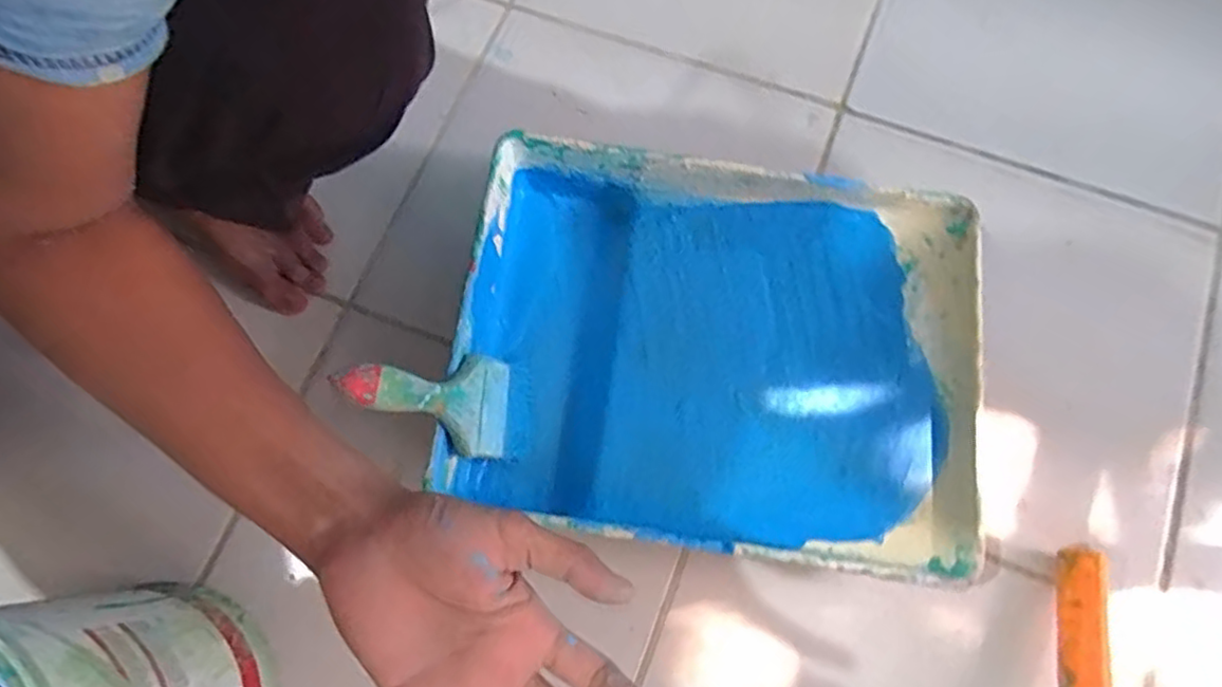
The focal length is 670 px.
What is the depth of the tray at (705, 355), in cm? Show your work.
Opposite edges: (459, 309), (982, 387)
Physical size parallel to the image plane ≈ 38.0 cm
Size in the image = √((982 - 459)² + (387 - 309)²) = 529 px
Distance = focal length × physical size / size in the image = 670 × 38.0 / 529 = 48.1 cm
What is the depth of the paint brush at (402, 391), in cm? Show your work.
Opposite edges: (331, 382), (509, 394)
Physical size parallel to the image plane ≈ 10.8 cm
Size in the image = √((509 - 331)² + (394 - 382)²) = 178 px
Distance = focal length × physical size / size in the image = 670 × 10.8 / 178 = 40.7 cm
